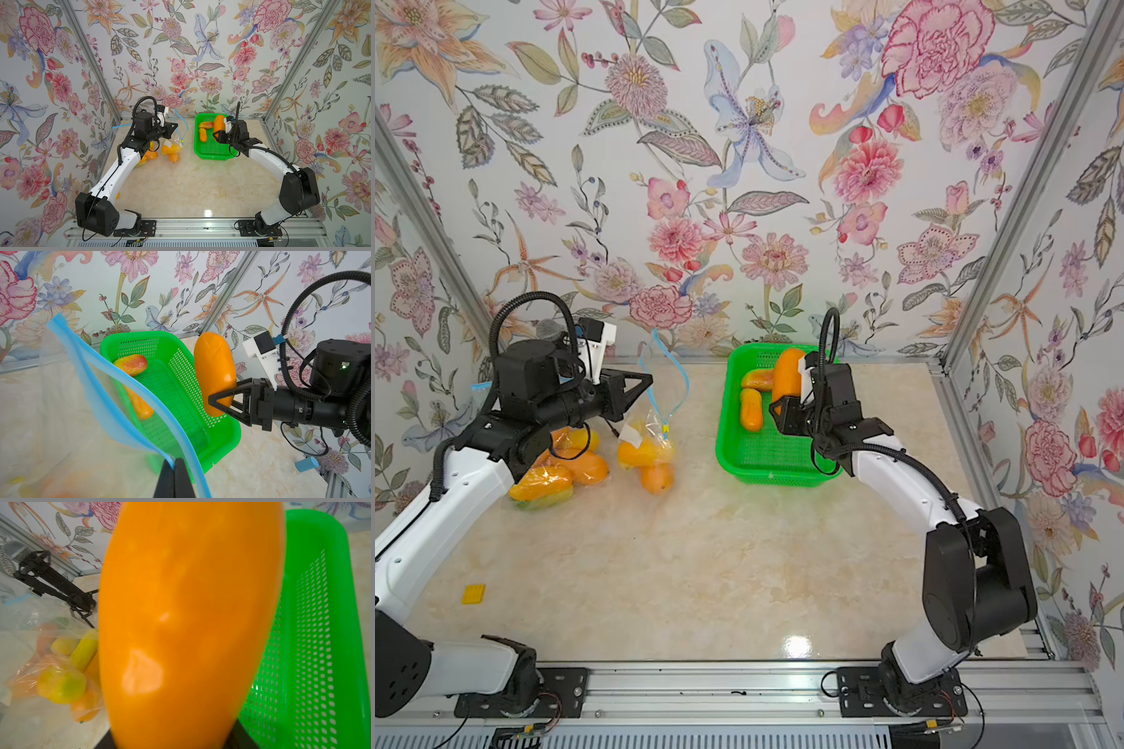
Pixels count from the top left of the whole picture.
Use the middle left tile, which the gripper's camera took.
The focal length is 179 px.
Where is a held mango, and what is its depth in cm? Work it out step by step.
Position in the image: (214, 370)
Edge pixels: (196, 378), (235, 368)
Size in the image = √((235 - 196)² + (378 - 368)²) = 40 px
Physical size ≈ 7.3 cm
Distance from the camera = focal length · physical size / size in the image = 179 · 7.3 / 40 = 32.7 cm
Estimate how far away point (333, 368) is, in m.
0.228
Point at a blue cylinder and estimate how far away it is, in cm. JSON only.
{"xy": [306, 464], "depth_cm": 56.8}
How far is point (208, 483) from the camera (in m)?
0.434
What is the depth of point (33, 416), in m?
0.364
